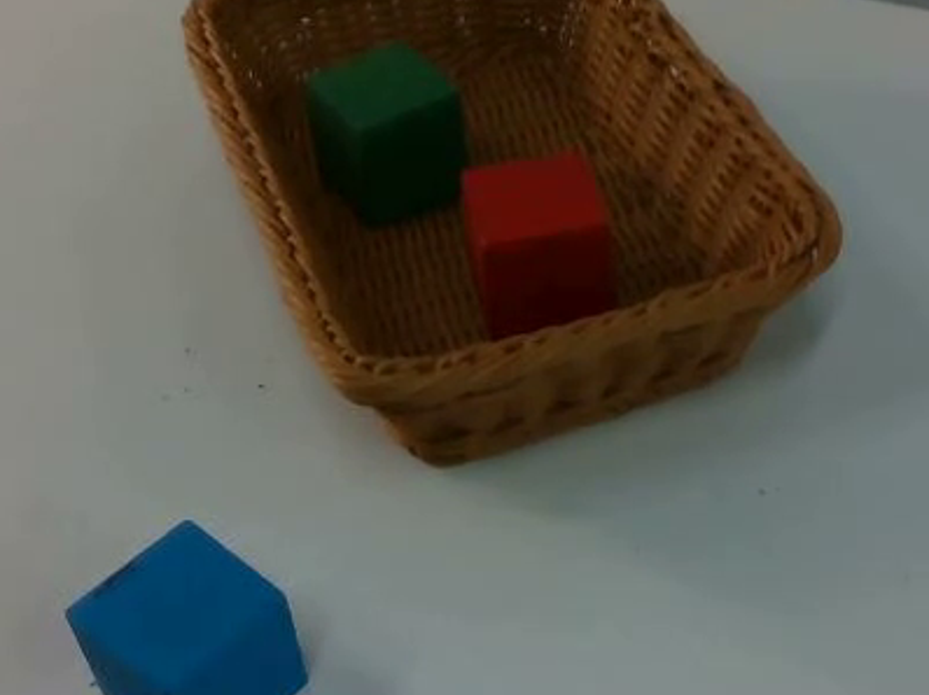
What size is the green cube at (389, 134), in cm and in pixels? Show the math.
True span ≈ 7.0 cm
Edge pixels: (372, 50), (406, 217)
Span in pixels = √((406 - 372)² + (217 - 50)²) = 170 px
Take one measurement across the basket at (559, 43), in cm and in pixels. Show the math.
True span ≈ 19.4 cm
Edge pixels: (270, 254), (727, 81)
Span in pixels = √((727 - 270)² + (254 - 81)²) = 489 px
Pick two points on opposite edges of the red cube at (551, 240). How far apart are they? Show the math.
True span ≈ 5.1 cm
Edge pixels: (473, 254), (611, 231)
Span in pixels = √((611 - 473)² + (254 - 231)²) = 140 px
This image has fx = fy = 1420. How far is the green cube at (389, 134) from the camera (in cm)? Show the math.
Depth = focal length · true span / span in pixels = 1420 · 7.0 / 170 = 58.5 cm
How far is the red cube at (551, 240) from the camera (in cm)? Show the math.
Depth = focal length · true span / span in pixels = 1420 · 5.1 / 140 = 51.7 cm
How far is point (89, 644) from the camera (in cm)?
43.6
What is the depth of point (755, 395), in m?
0.542
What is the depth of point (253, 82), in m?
0.649
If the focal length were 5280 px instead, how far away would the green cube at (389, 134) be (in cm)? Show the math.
Depth = focal length · true span / span in pixels = 5280 · 7.0 / 170 = 217.4 cm
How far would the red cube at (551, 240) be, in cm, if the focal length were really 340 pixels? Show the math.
Depth = focal length · true span / span in pixels = 340 · 5.1 / 140 = 12.4 cm
